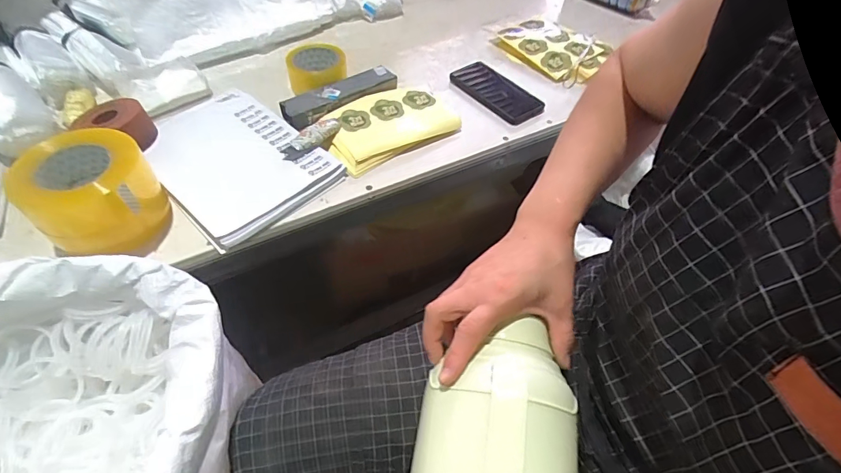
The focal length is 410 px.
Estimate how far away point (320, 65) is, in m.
0.72
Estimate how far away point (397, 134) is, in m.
0.66
